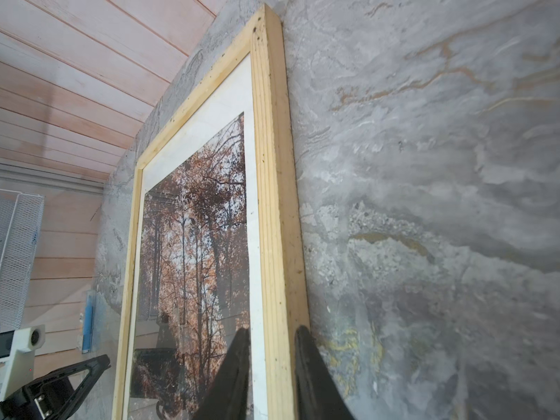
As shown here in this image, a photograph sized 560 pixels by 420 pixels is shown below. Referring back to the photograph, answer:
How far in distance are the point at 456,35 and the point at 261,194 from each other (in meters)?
0.123

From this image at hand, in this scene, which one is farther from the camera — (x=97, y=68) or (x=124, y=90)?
(x=124, y=90)

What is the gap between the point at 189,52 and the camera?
0.347m

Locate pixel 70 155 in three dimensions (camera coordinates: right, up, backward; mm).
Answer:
(-553, 135, -593)

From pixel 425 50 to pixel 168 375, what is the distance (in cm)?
31.8

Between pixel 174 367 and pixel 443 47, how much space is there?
30.5 cm

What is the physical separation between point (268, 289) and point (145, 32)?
0.373 m

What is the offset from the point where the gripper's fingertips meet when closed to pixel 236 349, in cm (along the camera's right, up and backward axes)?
(-1.0, 0.5, 1.6)

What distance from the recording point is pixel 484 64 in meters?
0.100

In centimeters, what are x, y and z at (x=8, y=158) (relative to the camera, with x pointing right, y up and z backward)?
(-71.7, 12.7, -58.7)

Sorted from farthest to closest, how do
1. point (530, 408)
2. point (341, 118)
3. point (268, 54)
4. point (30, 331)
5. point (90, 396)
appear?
point (90, 396)
point (30, 331)
point (268, 54)
point (341, 118)
point (530, 408)

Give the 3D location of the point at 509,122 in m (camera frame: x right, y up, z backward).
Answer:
(0.087, 0.031, -0.093)

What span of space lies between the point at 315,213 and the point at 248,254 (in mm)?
59

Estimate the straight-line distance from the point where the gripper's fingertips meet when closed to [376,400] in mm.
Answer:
62

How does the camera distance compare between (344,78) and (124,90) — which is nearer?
(344,78)

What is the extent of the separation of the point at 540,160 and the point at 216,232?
0.194 m

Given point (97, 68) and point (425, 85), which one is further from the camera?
point (97, 68)

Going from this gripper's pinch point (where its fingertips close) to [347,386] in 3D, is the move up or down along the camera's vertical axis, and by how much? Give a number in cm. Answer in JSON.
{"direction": "down", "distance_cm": 3.5}

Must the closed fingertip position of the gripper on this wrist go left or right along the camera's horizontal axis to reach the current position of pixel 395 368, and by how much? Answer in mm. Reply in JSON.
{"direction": "right", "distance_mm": 56}

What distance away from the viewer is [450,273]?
9.9cm

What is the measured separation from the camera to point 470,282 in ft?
0.311

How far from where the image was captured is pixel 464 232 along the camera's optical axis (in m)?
0.098

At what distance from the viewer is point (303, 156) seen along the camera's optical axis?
0.162 m

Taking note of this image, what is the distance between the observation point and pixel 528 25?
0.303 feet

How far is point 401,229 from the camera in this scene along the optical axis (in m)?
0.114

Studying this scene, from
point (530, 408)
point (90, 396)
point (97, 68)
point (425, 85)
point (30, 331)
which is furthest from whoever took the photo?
point (90, 396)

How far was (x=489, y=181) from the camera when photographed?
0.311 ft
